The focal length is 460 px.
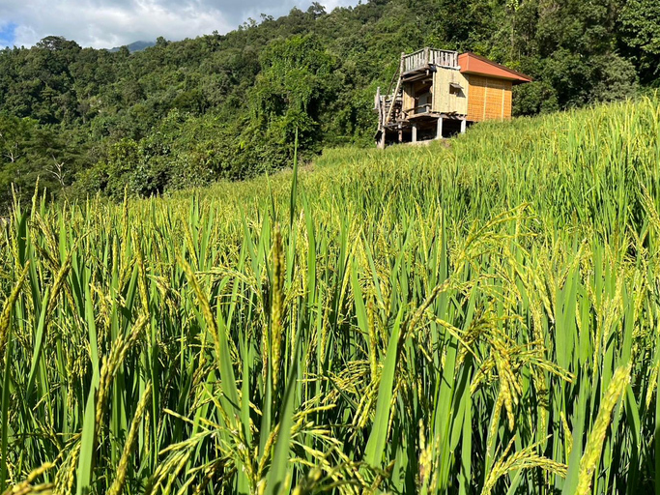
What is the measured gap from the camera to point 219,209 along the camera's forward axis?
3661 mm

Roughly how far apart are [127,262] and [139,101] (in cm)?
7892

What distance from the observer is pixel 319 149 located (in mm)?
31268

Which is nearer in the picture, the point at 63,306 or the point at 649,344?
the point at 649,344

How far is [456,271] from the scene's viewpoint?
2.27ft

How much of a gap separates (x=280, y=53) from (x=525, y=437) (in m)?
41.8

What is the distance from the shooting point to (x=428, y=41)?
3783 cm

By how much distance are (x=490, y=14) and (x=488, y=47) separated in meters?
3.26

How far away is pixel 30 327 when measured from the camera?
1259mm

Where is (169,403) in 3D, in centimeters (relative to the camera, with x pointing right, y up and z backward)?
(-36, -36, -105)

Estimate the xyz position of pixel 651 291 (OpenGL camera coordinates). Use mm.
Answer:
(817, -112, -1144)

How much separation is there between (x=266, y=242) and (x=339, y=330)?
0.47 meters

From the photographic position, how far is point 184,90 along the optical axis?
6363 centimetres

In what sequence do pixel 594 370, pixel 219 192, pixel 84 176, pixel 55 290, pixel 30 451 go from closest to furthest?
pixel 55 290
pixel 594 370
pixel 30 451
pixel 219 192
pixel 84 176

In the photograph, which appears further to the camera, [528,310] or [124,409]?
[528,310]

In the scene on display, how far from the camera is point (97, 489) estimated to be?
84 cm

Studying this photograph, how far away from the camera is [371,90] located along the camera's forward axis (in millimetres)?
35541

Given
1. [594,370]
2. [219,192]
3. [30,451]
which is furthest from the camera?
[219,192]

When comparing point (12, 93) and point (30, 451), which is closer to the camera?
point (30, 451)

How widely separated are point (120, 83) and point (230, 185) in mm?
77394

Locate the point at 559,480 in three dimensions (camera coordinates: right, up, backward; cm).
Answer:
(35, -35, -69)

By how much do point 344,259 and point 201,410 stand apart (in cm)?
53

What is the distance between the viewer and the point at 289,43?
38.1m
